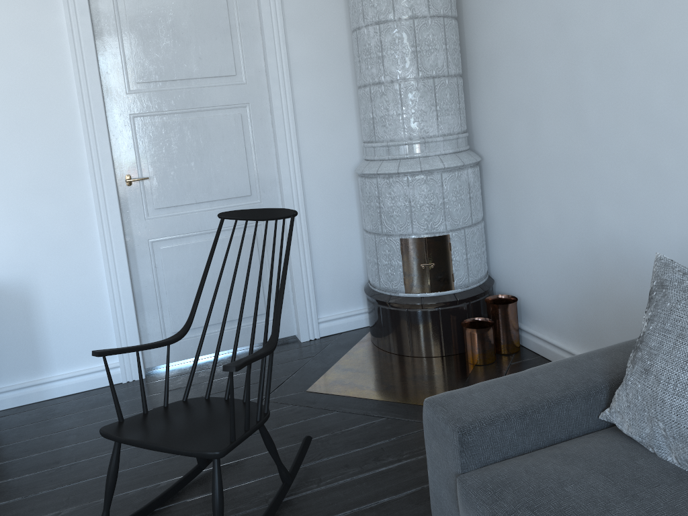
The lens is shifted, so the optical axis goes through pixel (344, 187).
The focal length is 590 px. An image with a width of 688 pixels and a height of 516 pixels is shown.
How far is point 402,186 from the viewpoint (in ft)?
10.4

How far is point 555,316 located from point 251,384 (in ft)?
5.28

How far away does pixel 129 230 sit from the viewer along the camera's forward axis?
11.0 feet

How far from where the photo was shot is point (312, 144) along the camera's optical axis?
362 cm

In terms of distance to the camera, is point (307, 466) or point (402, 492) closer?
point (402, 492)

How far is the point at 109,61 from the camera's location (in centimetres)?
326

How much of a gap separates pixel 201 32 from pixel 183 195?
94cm

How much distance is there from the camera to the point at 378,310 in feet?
11.1

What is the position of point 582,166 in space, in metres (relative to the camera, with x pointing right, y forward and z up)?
(1.07, 2.65, 0.09)

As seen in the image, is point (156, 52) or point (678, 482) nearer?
point (678, 482)

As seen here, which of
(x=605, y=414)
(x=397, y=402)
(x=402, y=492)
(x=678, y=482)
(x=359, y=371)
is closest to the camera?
(x=678, y=482)

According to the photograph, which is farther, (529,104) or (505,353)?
(505,353)

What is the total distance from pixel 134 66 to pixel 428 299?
2076 millimetres

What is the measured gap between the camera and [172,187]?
342 centimetres

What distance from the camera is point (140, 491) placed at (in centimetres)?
228

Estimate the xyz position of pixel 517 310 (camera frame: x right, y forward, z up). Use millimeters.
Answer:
(965, 3286, -681)

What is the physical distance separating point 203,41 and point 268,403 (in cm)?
214

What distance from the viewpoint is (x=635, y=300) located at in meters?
2.46

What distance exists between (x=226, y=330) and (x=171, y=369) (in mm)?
376

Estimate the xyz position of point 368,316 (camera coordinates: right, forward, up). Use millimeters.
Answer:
(148, 3579, -778)

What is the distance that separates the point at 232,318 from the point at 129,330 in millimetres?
591

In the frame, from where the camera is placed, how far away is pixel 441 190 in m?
3.15

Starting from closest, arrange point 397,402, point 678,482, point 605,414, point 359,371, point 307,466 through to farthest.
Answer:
point 678,482, point 605,414, point 307,466, point 397,402, point 359,371
